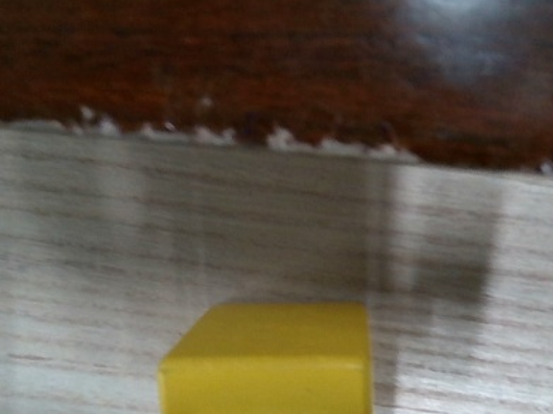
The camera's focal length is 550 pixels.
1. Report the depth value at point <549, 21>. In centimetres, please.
7.2 centimetres.
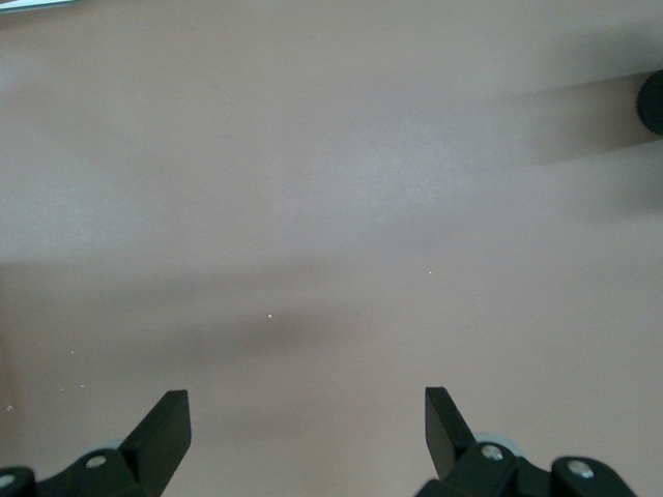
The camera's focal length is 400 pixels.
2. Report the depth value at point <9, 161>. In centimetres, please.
58.6 centimetres.
